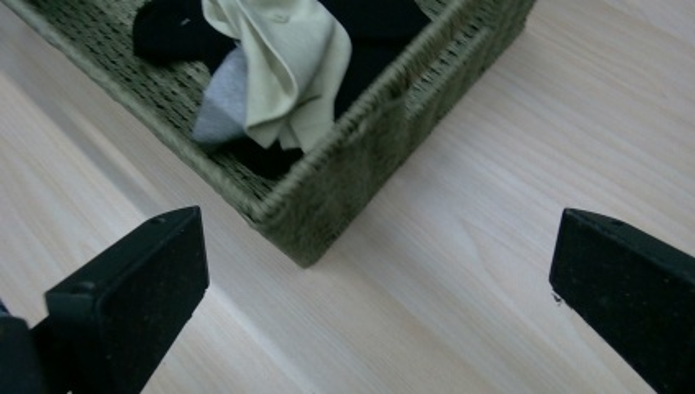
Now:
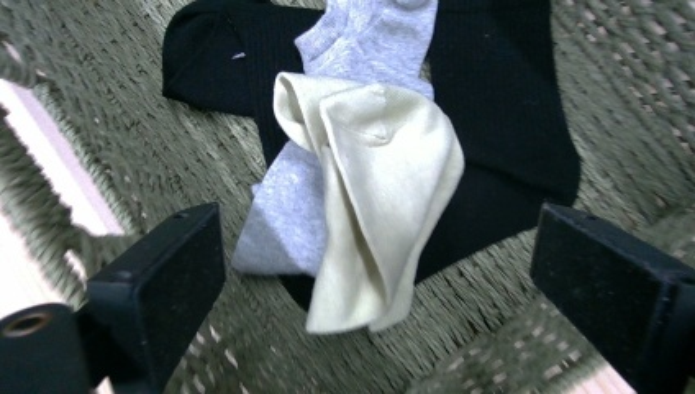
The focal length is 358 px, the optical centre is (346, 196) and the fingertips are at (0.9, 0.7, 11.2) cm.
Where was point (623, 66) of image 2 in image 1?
out of view
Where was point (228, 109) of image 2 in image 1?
[182, 52]
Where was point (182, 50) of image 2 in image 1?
[145, 28]
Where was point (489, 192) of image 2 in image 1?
[376, 58]
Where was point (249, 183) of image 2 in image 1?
[203, 93]
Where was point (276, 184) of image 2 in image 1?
[219, 78]
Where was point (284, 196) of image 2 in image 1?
[225, 83]
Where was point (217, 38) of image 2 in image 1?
[168, 16]
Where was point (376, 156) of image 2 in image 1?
[279, 29]
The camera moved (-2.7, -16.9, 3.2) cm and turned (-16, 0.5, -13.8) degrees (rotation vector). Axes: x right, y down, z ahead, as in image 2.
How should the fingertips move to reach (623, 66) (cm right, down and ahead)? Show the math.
Same point in image 1: out of view, so can't triangulate
Depth ≈ 19.9 cm
Right of the camera ≈ 15.6 cm
Down from the camera ≈ -7.3 cm
Offset = (right, down, depth) - fingertips = (15.6, -7.3, 19.9) - (0.9, 0.7, 11.2) = (14.7, -8.0, 8.7) cm
Between the fingers? no
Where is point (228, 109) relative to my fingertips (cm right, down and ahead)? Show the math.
Same point in image 1: (182, 52)
Lens distortion: small
Without the rotation = (182, 52) rotated by (16, -0.5, 13.8) degrees = (206, -129)
Parallax in y = -129 - 109 = -238 px
Pixels from centre = -129 - 196 = -325 px
Depth = (focal length · move down - pixels from centre · move ahead) / parallax = (358 · (-16.9) - (-325) · 3.2) / (-238) = (-6050.2 - (-1040)) / (-238) = -5010.2 / (-238) = 21.1 cm
Right of the camera = (x - centre x) · depth / focal length = (228 - 346) · 21.1 / 358 = -7.0 cm
Down from the camera = (y - centre y) · depth / focal length = (109 - 196) · 21.1 / 358 = -5.1 cm
Offset = (right, down, depth) - fingertips = (-7.0, -5.1, 21.1) - (0.9, 0.7, 11.2) = (-7.9, -5.8, 9.9) cm
Between the fingers? no
